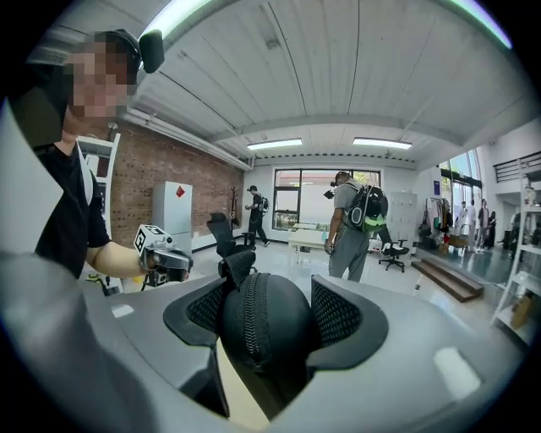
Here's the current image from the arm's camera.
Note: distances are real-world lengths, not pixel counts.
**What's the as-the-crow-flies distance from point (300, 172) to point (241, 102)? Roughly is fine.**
About 3.0 meters, straight-line.

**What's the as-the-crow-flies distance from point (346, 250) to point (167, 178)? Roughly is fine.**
About 3.2 meters, straight-line.

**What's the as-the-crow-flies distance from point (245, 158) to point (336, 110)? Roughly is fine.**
About 3.4 meters, straight-line.

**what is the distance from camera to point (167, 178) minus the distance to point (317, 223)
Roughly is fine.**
Depth difference is -2.0 meters.

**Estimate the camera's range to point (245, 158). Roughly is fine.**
The depth is 4.4 meters.

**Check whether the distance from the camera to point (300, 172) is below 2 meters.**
no

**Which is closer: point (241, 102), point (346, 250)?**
Point (346, 250) sits closer.

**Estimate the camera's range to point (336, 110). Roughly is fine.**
The camera is 1.6 meters from point (336, 110).

